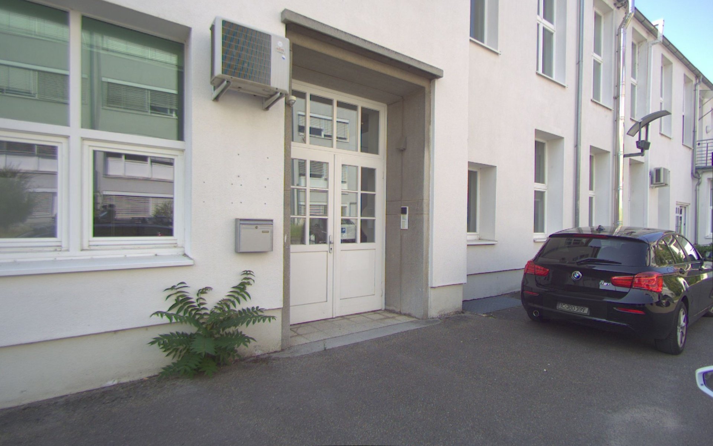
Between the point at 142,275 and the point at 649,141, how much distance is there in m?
15.8

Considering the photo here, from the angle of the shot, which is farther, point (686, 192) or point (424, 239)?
point (686, 192)

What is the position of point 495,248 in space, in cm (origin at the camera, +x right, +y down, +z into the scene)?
(274, 43, 736)

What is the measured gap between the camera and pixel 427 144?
17.5 ft

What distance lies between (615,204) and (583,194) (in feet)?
5.45

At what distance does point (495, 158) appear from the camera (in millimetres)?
7257

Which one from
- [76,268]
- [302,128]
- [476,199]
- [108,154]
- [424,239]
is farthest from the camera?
[476,199]

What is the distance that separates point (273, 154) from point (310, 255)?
1.70 m

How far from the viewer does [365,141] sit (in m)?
6.11

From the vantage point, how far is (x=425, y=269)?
542cm

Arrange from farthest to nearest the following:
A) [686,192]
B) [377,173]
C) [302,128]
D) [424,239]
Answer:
[686,192]
[377,173]
[424,239]
[302,128]

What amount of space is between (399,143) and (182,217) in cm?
332

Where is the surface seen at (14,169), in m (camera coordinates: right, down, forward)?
(-7.35, -1.15, 7.79)

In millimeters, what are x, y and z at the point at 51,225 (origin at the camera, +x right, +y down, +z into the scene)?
(-2622, 2, 3109)

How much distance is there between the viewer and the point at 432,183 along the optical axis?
544 centimetres

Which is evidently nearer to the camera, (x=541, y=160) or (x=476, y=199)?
(x=476, y=199)

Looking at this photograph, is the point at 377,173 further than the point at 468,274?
No

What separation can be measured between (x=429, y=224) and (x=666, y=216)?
13.9 meters

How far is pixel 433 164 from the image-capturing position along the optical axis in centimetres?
539

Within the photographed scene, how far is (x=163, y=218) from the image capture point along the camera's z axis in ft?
11.8

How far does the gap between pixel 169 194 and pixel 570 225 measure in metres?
9.19

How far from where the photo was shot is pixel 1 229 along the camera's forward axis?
9.66 feet

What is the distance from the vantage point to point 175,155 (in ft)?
12.0
